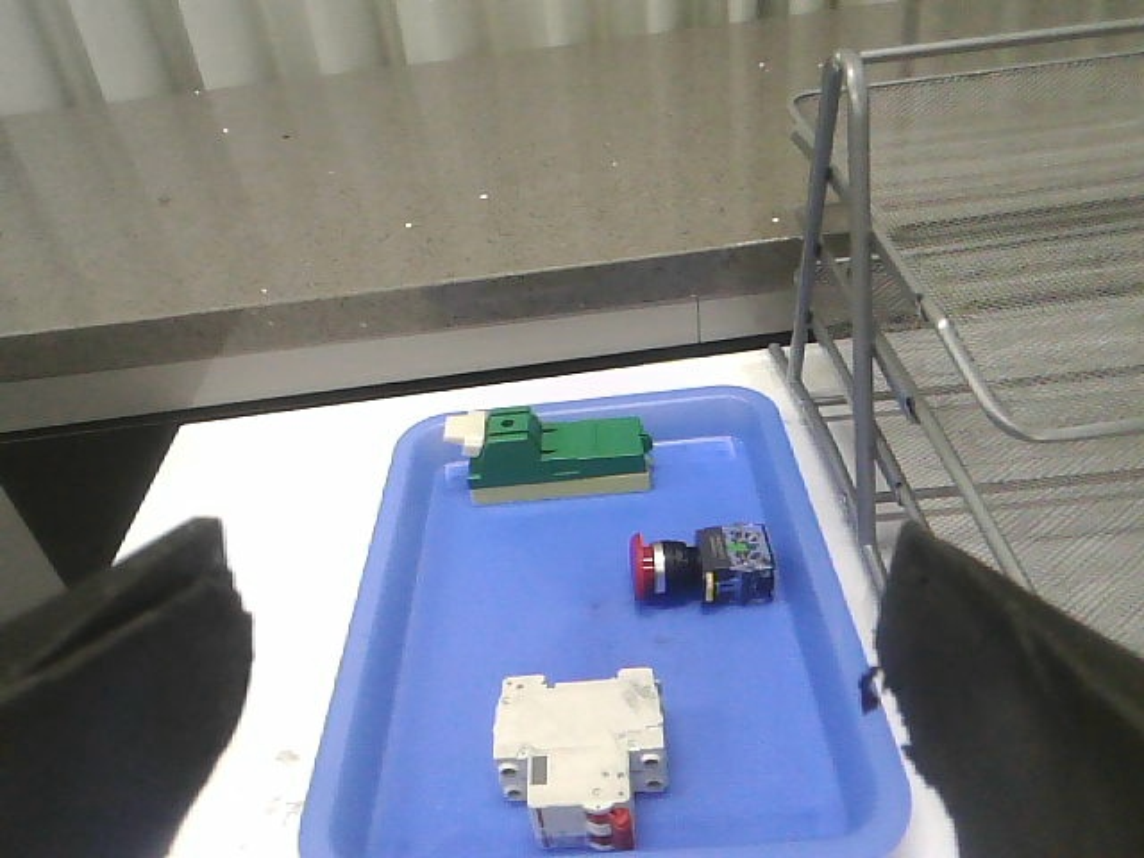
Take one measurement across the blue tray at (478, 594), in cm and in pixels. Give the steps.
Physical size ≈ 25.5 cm
Edge pixels: (353, 622), (851, 622)
Apparent size = 851 − 353 = 498 px
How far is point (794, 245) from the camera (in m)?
0.64
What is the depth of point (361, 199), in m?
0.78
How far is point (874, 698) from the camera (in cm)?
39.4
